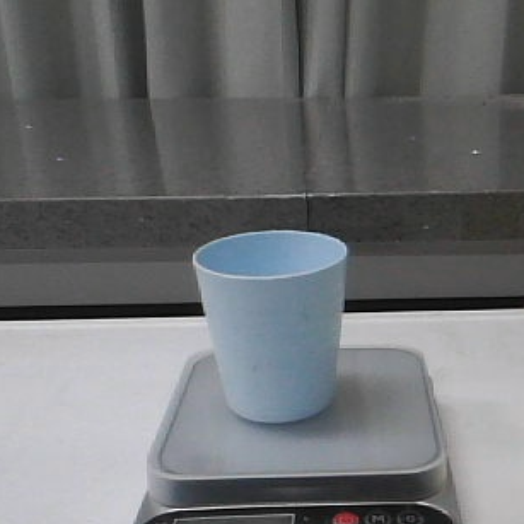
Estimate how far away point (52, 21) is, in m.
1.214
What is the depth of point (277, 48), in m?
1.173
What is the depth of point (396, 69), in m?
1.227
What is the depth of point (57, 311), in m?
0.673
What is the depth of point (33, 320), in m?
0.665
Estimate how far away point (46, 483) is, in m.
0.450
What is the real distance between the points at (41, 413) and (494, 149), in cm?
89.3
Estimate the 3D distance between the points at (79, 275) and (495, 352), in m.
0.333
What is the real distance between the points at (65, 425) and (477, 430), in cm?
24.7
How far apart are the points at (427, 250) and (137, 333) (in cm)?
23.5
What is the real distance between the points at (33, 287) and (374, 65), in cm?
70.4
